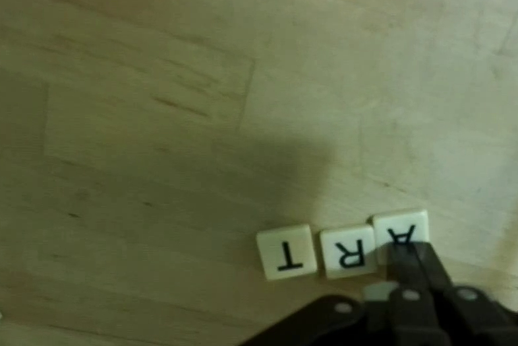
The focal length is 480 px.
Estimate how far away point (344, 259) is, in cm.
17.2
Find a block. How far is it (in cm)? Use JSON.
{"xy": [401, 221], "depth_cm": 16.9}
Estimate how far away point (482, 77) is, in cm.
14.8
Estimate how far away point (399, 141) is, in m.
0.156
